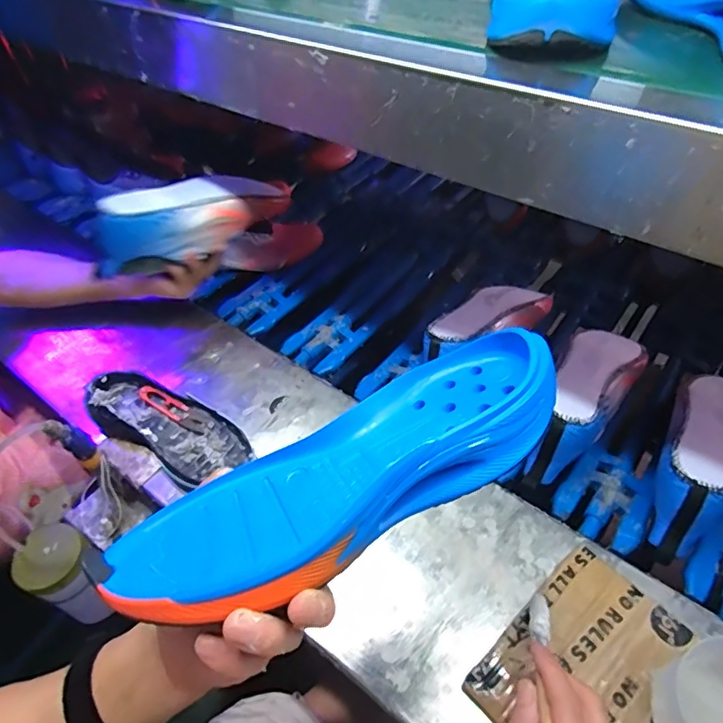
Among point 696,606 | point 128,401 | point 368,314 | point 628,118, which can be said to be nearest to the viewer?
point 628,118

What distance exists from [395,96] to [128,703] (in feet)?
1.507

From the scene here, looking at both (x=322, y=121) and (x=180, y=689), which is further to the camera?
(x=322, y=121)

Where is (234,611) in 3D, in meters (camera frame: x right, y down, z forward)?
(-0.059, 0.117, 0.243)

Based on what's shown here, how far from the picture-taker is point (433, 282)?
0.868m

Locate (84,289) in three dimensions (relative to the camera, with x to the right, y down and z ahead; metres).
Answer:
(-0.395, -0.103, 0.740)

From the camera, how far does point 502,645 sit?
45.5 centimetres

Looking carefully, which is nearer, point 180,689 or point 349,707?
point 180,689

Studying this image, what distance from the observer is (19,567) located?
58.0 cm

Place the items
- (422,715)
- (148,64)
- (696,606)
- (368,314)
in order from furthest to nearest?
(368,314) > (148,64) > (696,606) > (422,715)

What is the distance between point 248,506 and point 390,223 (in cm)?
74.8

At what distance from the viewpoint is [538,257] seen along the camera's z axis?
2.898 ft

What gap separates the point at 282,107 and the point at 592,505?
523 millimetres

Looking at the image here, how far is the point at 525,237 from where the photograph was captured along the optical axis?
2.953 ft

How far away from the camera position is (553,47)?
0.346 metres

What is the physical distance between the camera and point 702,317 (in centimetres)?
79.9

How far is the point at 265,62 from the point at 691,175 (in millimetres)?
356

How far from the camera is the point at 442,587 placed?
19.62 inches

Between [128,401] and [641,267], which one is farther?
[641,267]

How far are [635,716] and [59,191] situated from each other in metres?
1.259

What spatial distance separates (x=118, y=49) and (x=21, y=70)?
3.442ft

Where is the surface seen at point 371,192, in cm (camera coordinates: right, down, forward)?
(2.0, -34.6, 105.9)

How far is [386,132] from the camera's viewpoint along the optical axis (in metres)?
0.417
